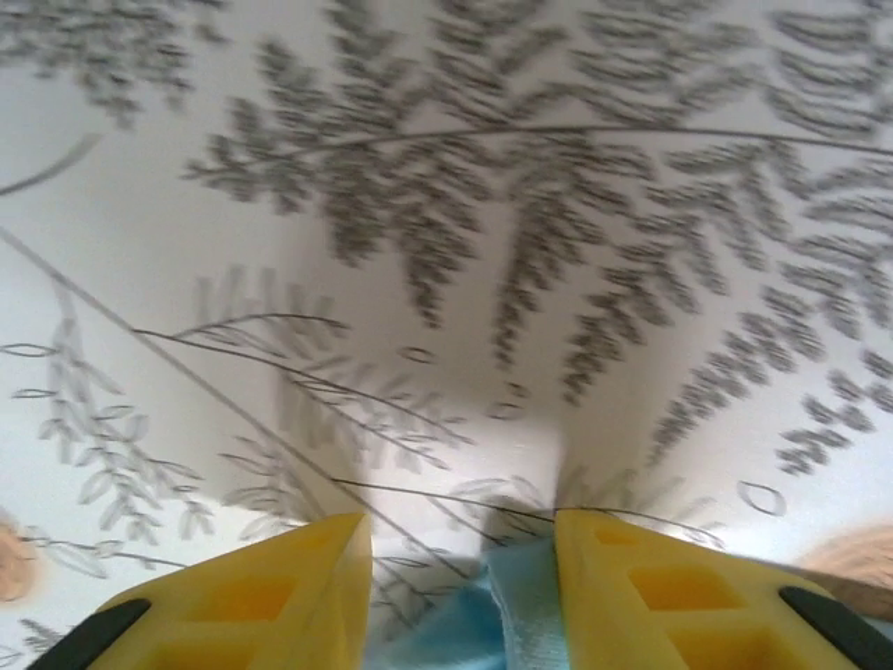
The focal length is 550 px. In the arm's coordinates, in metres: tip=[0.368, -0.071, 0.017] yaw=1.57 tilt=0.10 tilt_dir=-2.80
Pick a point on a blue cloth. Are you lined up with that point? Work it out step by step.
Blue cloth: pixel (500, 621)
Spot straight below the gripper: (462, 523)
Gap right in the image ≈ 0.007 m
Gap up in the image ≈ -0.019 m
Image right, in the arm's axes = (cos(yaw), sin(yaw)) = (cos(1.57), sin(1.57)) = (0.001, 1.000)
Image up, in the arm's axes = (-sin(yaw), cos(yaw)) = (-1.000, 0.001)
Move = gap right × image right + gap up × image up = 0.007 × (0.001, 1.000) + (-0.019) × (-1.000, 0.001) = (0.019, 0.007) m
Target = tip + move = (0.368, -0.071) + (0.019, 0.007) = (0.387, -0.064) m
Length of the move = √(0.019² + 0.007²) = 0.02025 m
Lined up (within 0.02 m)? 0.02025 ≥ 0.02, so no
